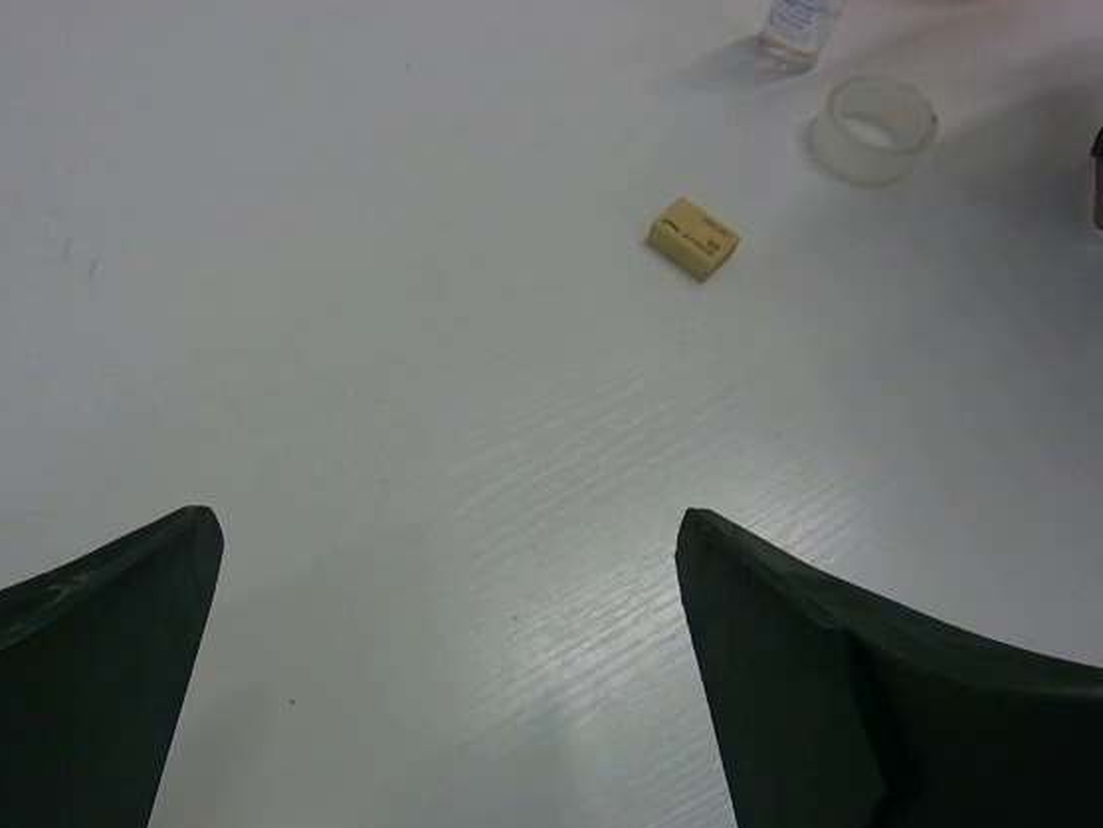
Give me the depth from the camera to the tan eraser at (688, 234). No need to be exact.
32 centimetres or so.

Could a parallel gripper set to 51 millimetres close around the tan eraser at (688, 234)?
Yes

